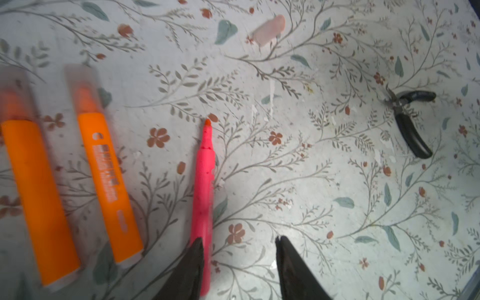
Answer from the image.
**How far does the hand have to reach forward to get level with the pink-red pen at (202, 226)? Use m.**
0.022

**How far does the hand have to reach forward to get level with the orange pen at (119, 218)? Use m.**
0.015

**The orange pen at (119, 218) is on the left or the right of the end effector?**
left

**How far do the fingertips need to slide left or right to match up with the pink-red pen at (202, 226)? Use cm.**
left: 2.7

